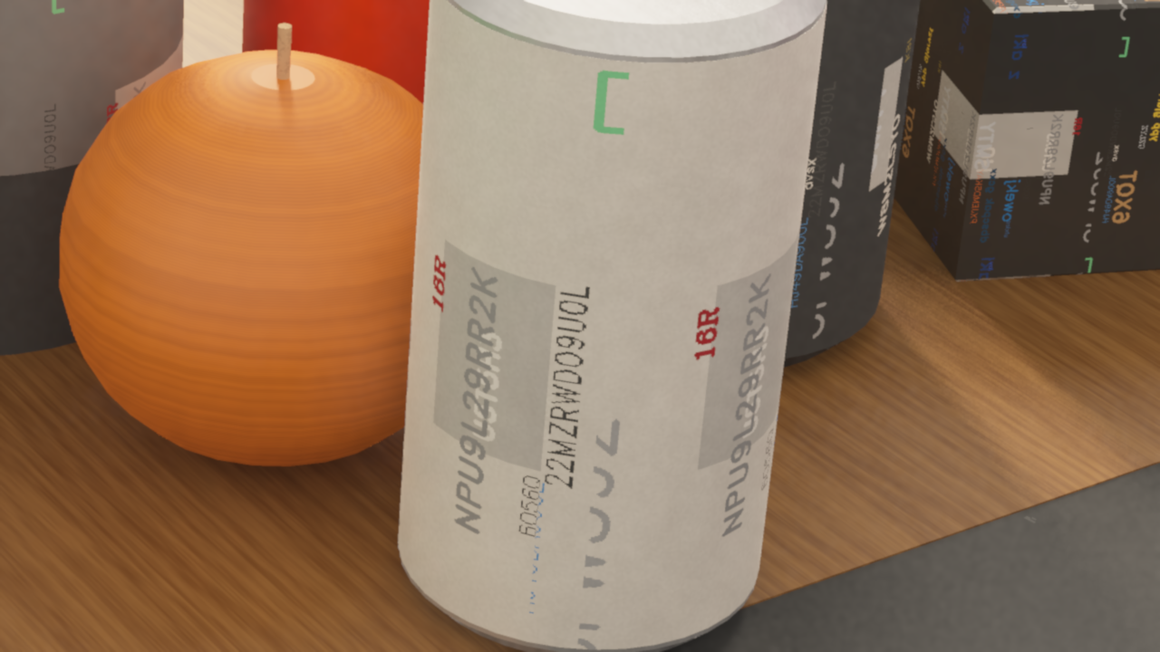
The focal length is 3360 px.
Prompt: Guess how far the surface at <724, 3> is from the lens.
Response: 542 mm

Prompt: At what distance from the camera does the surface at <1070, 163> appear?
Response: 721 mm

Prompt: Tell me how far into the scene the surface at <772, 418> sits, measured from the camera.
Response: 589 mm

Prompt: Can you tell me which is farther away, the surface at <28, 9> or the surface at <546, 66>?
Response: the surface at <28, 9>

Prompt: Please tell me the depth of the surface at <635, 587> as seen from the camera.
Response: 580 mm

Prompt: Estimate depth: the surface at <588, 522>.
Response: 572 mm

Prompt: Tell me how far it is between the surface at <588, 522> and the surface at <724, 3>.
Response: 93 mm

